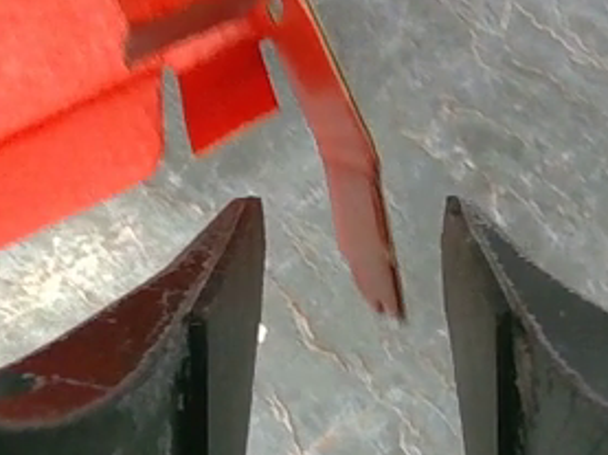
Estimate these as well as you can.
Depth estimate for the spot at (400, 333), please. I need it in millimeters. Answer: approx. 339 millimeters
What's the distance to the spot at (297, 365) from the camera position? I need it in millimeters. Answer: approx. 338 millimeters
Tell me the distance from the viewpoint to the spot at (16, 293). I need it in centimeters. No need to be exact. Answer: approx. 32 centimeters
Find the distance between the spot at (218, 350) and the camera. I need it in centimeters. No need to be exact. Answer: approx. 10 centimeters
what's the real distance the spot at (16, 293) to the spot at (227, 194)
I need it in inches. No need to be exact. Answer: approx. 3 inches
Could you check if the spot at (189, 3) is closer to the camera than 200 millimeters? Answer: yep
